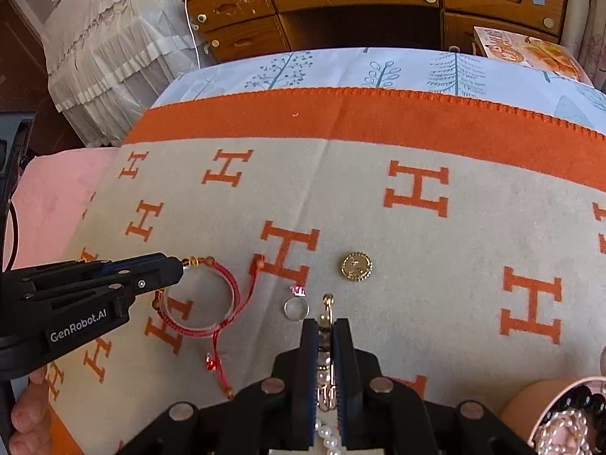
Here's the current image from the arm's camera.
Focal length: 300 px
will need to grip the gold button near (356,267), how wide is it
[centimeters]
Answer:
About 2.0 centimeters
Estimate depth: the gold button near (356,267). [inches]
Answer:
About 7.4 inches
